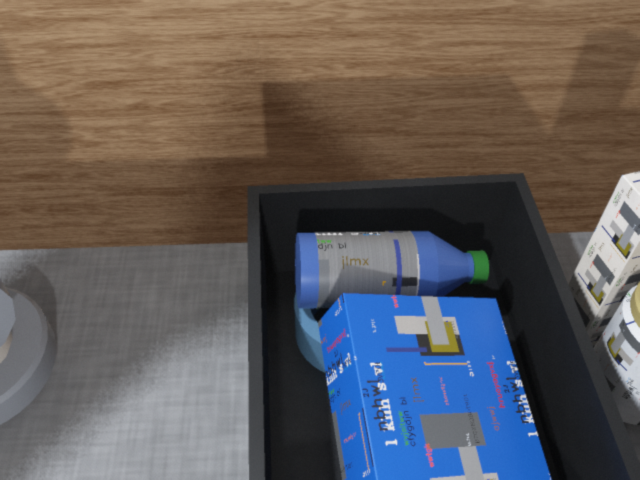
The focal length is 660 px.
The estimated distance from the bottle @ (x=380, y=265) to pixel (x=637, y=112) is 68 cm.
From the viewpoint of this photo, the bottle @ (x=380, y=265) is 55 cm away.
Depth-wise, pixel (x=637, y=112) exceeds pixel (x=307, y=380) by 42 cm.
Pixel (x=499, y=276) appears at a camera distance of 67 cm.
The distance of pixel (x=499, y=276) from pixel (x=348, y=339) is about 25 cm.
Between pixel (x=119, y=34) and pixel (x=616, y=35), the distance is 68 cm.
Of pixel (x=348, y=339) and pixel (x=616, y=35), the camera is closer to pixel (x=348, y=339).
